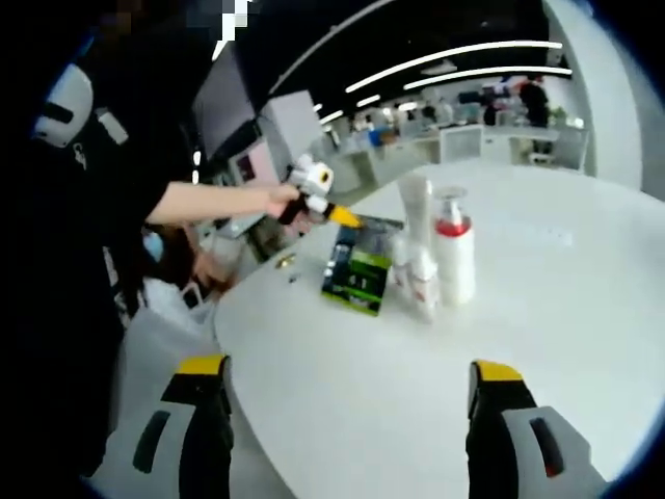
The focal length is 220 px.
How wide must the gripper open to fit around the small white bottle at (423, 269)?
(A) 6.3cm (B) 3.6cm
Answer: B
how far away is the small white bottle at (423, 269) from the camera in this shot
(A) 24.4cm (B) 39.2cm (C) 62.9cm (D) 15.2cm
Answer: A
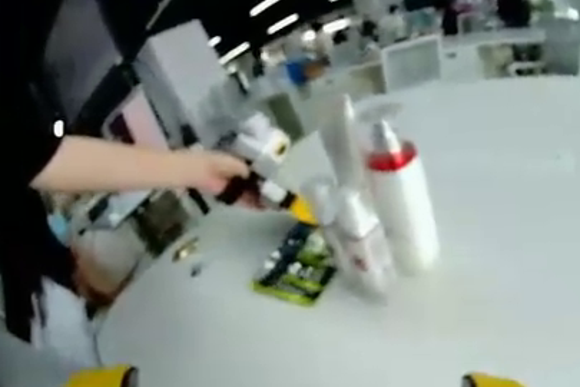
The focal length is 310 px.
how far away is the small white bottle at (368, 255) from the camera in this shot
(A) 25.7cm (B) 38.3cm
Answer: A
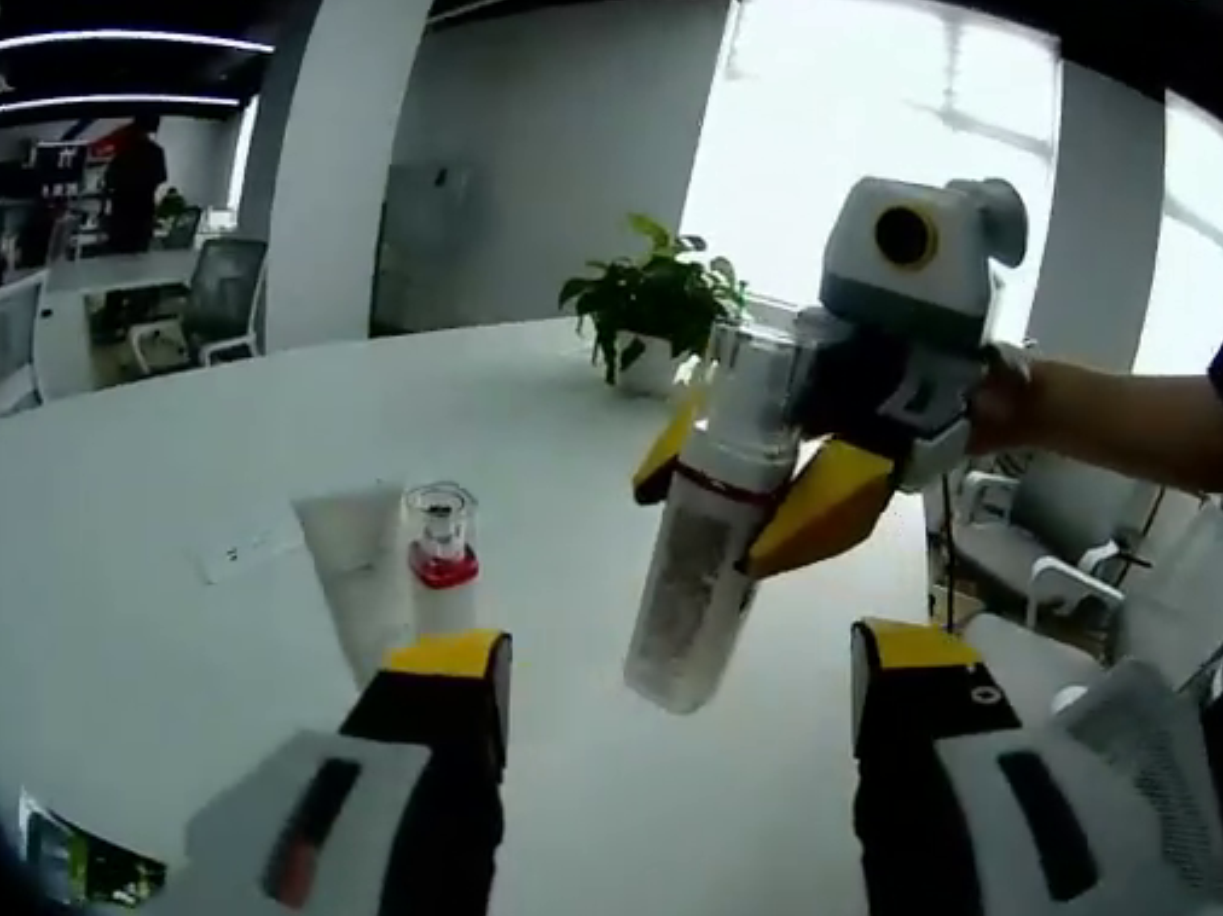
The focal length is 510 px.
how far away is the potted plant at (653, 305) from the camera in this shot
(A) 24.2cm (B) 12.0cm (C) 98.8cm (D) 48.9cm
Answer: C
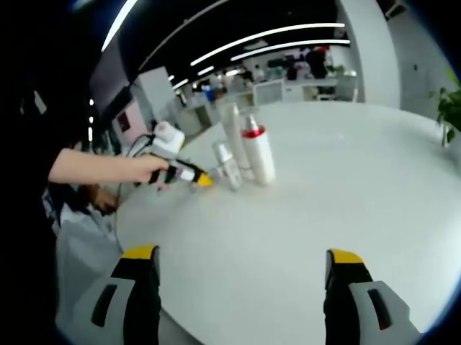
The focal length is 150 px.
how far away is the white bottle at (255, 139) from the camera in this shot
(A) 40.8cm (B) 27.5cm
Answer: B
